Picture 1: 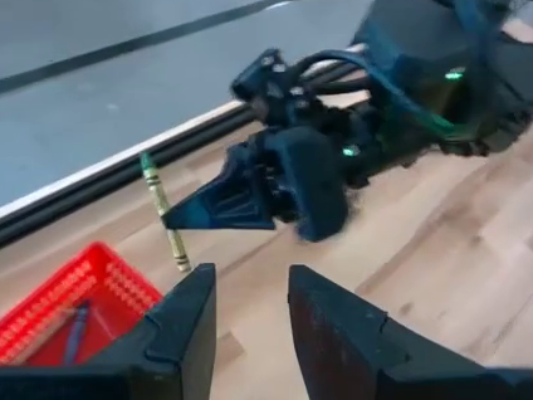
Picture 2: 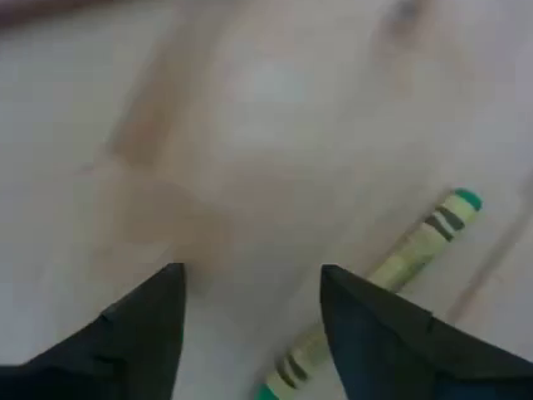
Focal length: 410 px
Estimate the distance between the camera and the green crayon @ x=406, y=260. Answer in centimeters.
Looks like 12.7 cm.
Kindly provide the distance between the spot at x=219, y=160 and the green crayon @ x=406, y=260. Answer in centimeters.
They're about 6.5 cm apart.
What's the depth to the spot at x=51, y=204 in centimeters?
About 9.4 cm from the camera.
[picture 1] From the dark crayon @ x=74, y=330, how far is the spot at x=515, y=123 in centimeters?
It's about 36.6 cm.
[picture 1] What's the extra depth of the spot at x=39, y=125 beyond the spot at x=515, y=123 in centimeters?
My estimate is 112.7 cm.
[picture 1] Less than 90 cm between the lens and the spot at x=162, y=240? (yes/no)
yes
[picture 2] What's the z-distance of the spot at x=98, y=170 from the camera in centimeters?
Around 9.5 cm.
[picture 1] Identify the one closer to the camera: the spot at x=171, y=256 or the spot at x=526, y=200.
It's the spot at x=171, y=256.
